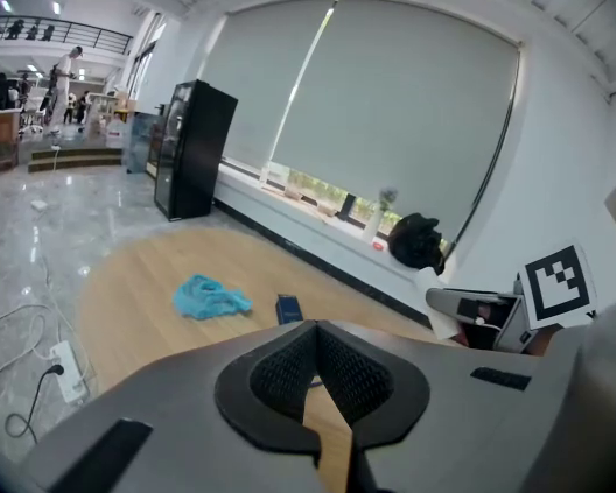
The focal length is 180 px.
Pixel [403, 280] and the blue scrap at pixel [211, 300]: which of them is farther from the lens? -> pixel [403, 280]
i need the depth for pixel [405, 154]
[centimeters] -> 106 cm
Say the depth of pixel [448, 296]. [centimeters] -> 17 cm
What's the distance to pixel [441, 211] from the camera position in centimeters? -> 107 cm
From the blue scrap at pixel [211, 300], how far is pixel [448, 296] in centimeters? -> 34 cm
